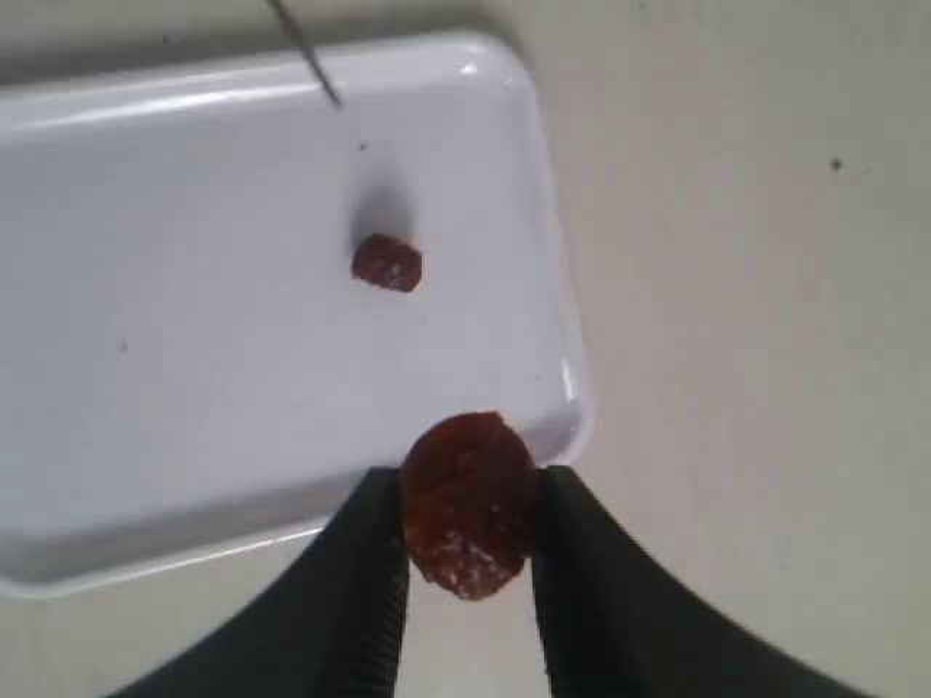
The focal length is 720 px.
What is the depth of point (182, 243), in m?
0.287
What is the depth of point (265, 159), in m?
0.292
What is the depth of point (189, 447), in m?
0.293
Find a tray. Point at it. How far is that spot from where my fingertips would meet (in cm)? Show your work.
Where the fingertips would meet: pixel (472, 522), depth ≈ 12.0 cm
Tray: pixel (205, 381), depth ≈ 29.3 cm
Ahead = object depth − fingertip depth = 29.3 − 12.0 = 17.3 cm
Right of the fingertips ≈ -10.6 cm
Down from the fingertips ≈ -0.9 cm
Total distance = √(ahead² + right² + down²) = √(17.3² + (-10.6)² + (-0.9)²) = 20.3 cm
